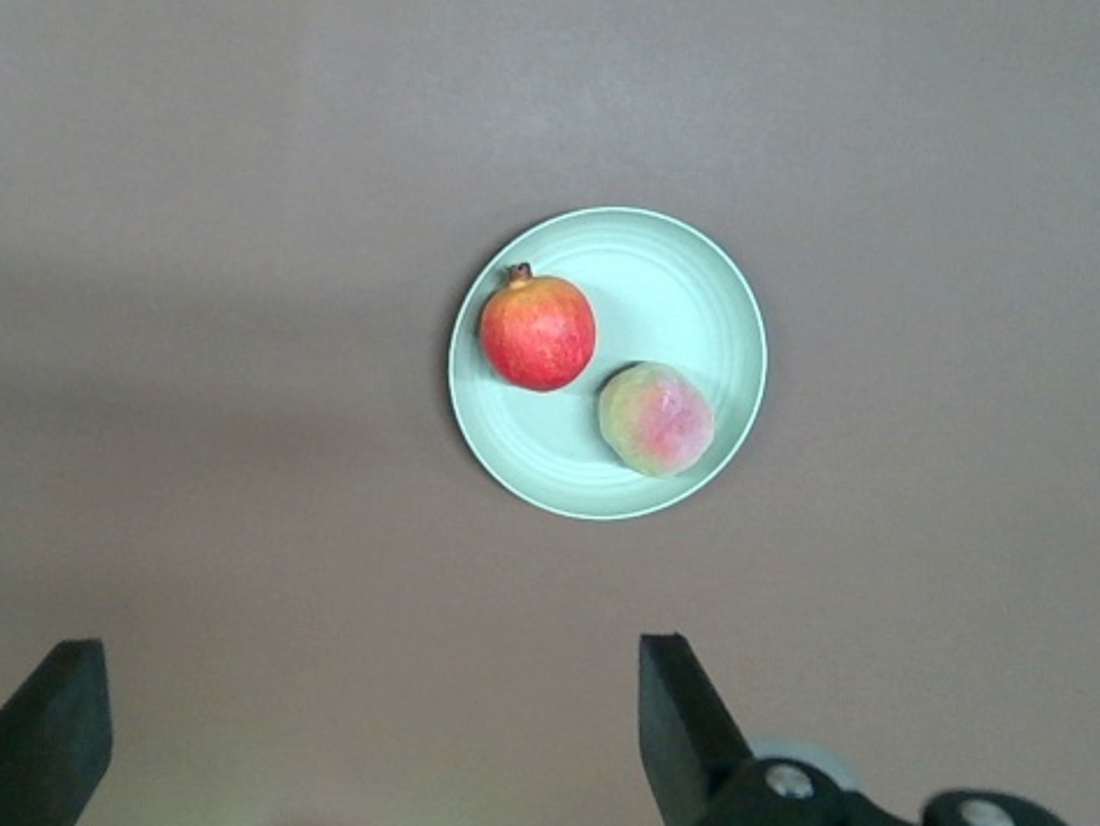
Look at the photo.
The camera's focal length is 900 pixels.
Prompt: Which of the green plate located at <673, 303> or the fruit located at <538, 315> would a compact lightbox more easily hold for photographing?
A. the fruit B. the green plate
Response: A. the fruit

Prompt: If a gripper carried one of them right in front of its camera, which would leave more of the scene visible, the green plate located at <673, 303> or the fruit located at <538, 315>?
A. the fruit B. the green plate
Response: A. the fruit

